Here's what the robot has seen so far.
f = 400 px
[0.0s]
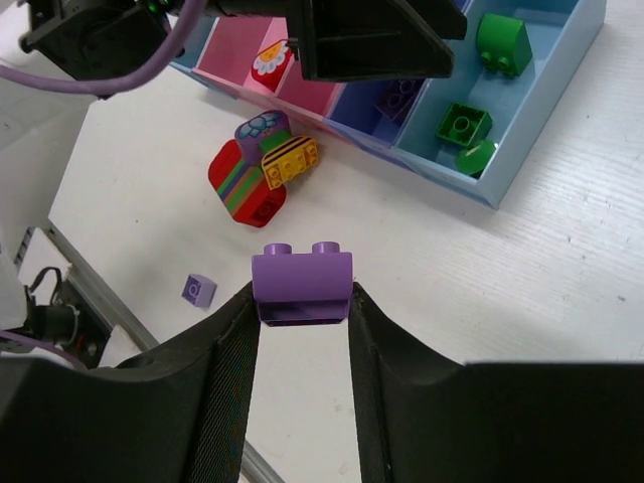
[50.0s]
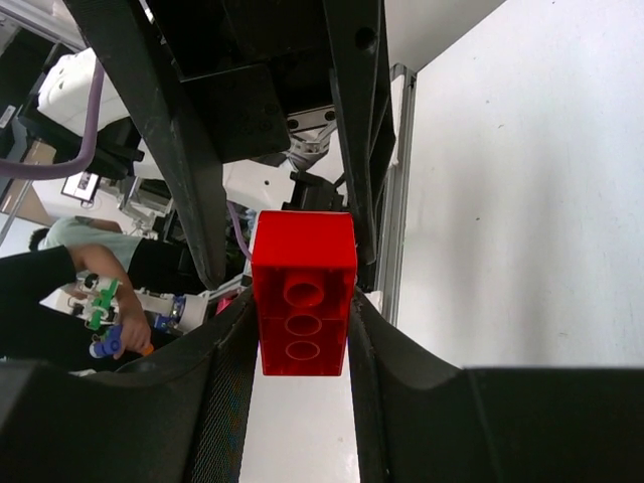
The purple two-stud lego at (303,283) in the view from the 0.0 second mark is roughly 3.1 centimeters across.
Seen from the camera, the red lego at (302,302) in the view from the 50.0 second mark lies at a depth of 12.5 centimeters.
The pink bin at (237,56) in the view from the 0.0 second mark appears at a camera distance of 49.9 centimeters.
